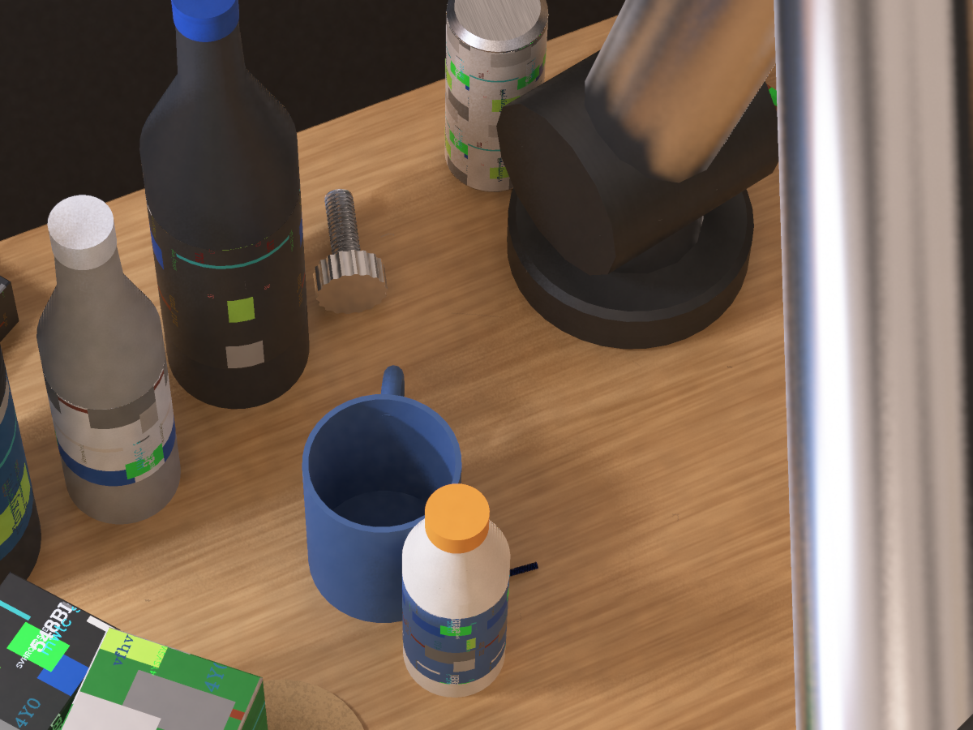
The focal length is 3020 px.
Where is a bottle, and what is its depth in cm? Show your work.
Position in the image: (455, 594)
Edges: (402, 590), (508, 590)
Apparent span = 508 - 402 = 106 px
True span ≈ 5.1 cm
Depth = focal length · true span / apparent span = 3020 · 5.1 / 106 = 145.3 cm
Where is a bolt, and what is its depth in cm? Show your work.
Position in the image: (347, 264)
Edges: (337, 189), (354, 311)
Apparent span = √((354 - 337)² + (311 - 189)²) = 123 px
True span ≈ 6.9 cm
Depth = focal length · true span / apparent span = 3020 · 6.9 / 123 = 169.4 cm
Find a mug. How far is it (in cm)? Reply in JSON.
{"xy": [371, 486], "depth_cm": 155.7}
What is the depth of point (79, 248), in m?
1.366
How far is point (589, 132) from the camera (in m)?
1.503
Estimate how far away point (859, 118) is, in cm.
113.1
